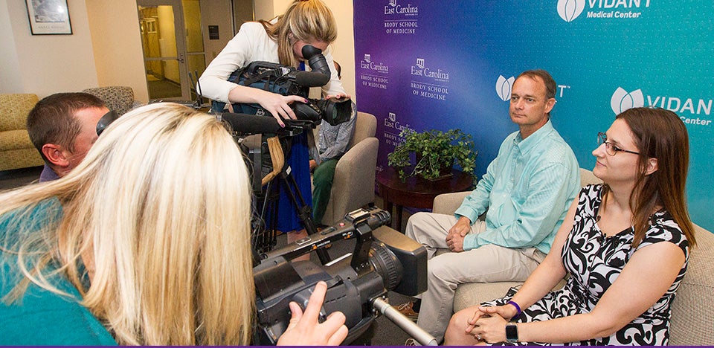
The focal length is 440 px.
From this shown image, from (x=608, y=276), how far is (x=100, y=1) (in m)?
7.59

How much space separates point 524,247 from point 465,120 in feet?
3.93

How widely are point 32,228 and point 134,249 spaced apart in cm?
22

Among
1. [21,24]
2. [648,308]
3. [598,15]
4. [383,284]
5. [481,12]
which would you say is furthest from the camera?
[21,24]

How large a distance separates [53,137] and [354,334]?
1.23m

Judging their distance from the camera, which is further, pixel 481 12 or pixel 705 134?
pixel 481 12

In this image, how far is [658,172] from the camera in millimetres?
1295

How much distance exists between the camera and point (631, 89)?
6.34ft

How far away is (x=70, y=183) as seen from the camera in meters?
0.79

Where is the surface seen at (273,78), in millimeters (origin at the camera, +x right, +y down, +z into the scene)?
(-336, -383, 1758)

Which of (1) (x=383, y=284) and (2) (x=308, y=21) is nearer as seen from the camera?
(1) (x=383, y=284)

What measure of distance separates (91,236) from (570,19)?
2228 millimetres

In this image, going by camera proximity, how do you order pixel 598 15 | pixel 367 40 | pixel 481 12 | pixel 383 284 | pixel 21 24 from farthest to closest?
pixel 21 24 → pixel 367 40 → pixel 481 12 → pixel 598 15 → pixel 383 284

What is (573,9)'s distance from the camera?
2123mm

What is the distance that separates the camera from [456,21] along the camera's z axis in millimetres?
2854

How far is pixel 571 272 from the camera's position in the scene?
4.90 feet

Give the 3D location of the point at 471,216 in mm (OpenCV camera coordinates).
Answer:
(585, 218, 2230)

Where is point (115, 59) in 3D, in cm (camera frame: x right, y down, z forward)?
(-378, -179, 687)

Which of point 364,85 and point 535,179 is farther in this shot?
point 364,85

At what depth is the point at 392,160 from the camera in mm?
2908

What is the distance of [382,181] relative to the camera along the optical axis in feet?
9.10

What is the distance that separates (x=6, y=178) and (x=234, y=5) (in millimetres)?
4662

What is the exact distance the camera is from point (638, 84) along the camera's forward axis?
191 cm
